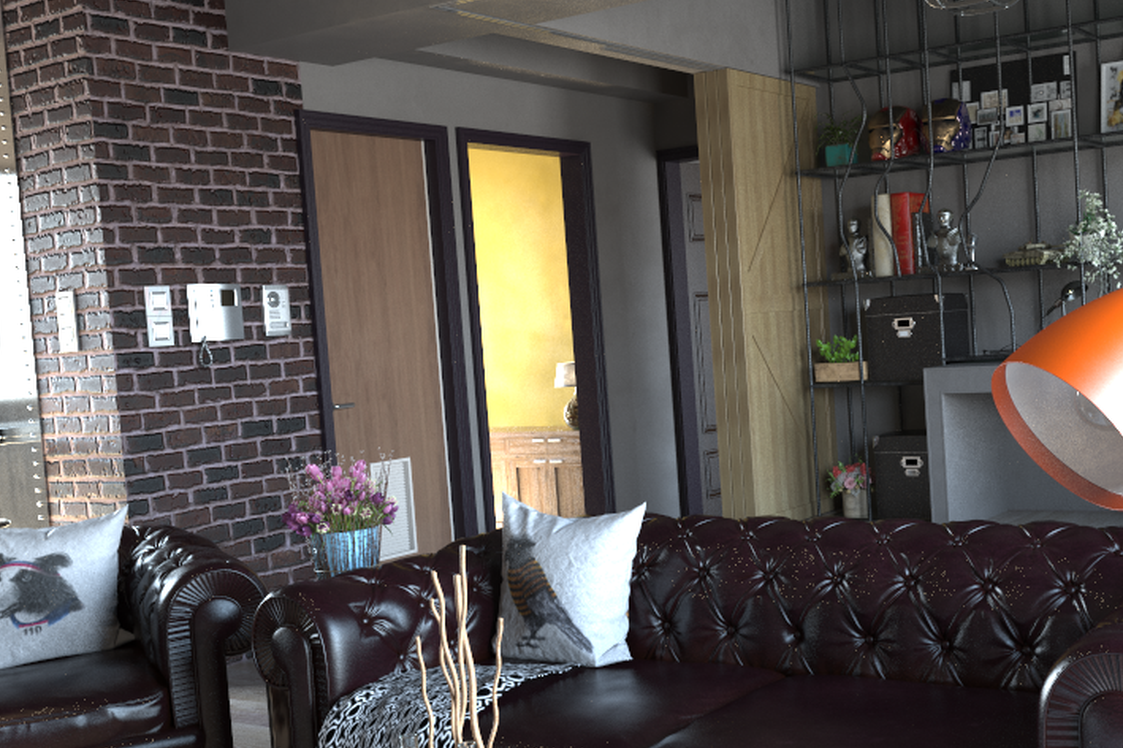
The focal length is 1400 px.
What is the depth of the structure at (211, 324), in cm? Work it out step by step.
Edges: (201, 283), (209, 365)
Real span ≈ 37.1 cm
Span in the image = √((209 − 201)² + (365 − 283)²) = 82 px
Distance = focal length × real span / span in the image = 1400 × 37.1 / 82 = 633.4 cm
